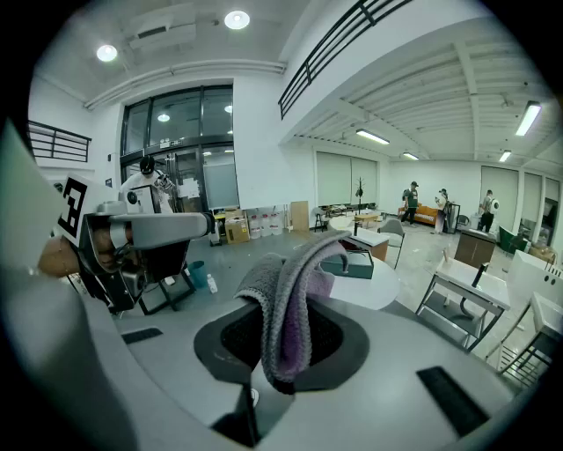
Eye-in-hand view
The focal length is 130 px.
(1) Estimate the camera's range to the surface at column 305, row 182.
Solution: It's roughly 388.5 centimetres from the lens.
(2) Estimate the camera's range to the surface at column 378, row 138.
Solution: It's roughly 238.9 centimetres from the lens.
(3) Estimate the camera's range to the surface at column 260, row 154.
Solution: It's roughly 325.8 centimetres from the lens.
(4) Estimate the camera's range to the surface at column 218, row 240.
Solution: It's roughly 273.4 centimetres from the lens.
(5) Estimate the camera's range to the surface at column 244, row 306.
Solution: It's roughly 7.5 centimetres from the lens.
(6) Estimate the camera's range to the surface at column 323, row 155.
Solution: It's roughly 398.3 centimetres from the lens.
